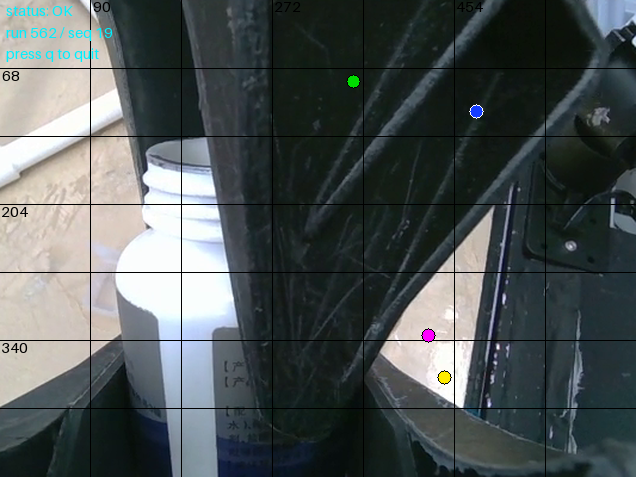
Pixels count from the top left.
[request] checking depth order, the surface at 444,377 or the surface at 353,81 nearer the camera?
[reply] surface at 353,81
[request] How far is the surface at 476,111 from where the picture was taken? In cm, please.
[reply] 8.6
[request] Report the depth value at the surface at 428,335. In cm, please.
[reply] 42.5
